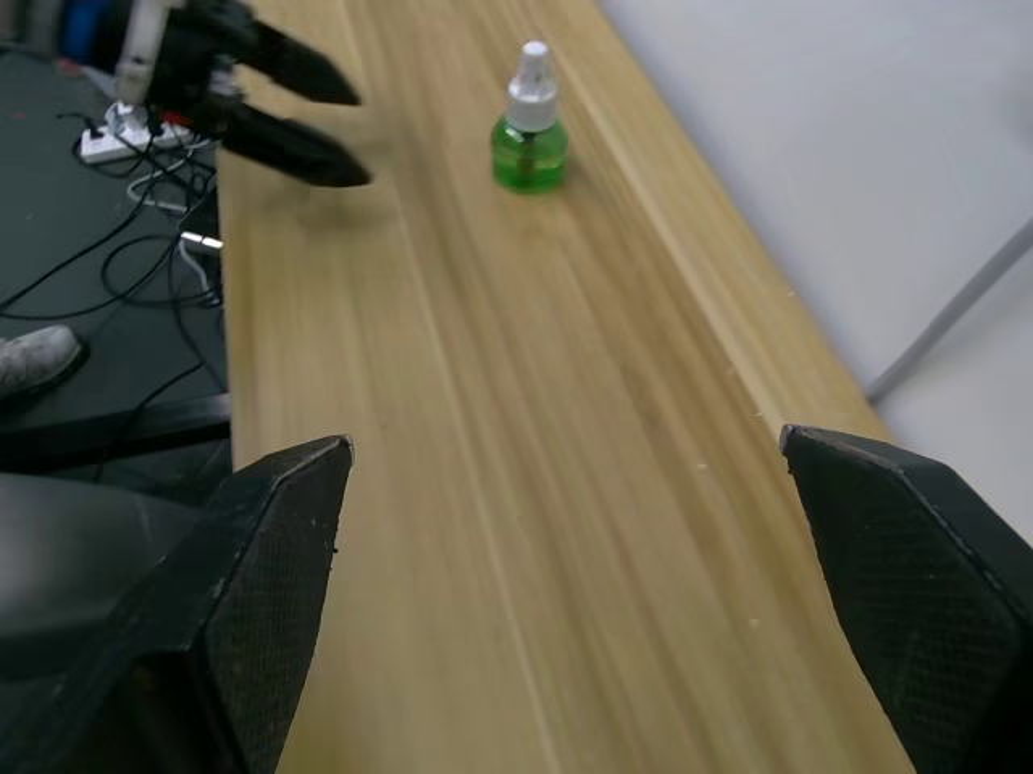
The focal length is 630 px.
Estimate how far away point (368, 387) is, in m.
0.32
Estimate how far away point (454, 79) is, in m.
0.46
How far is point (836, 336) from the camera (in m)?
0.35
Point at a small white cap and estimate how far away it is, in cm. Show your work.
Pixel: (533, 112)
Endpoints: (532, 41), (532, 131)
Apparent span = 131 − 41 = 90 px
Physical span ≈ 4.8 cm
Distance from the camera = focal length × physical span ÷ apparent span = 630 × 4.8 ÷ 90 = 33.6 cm
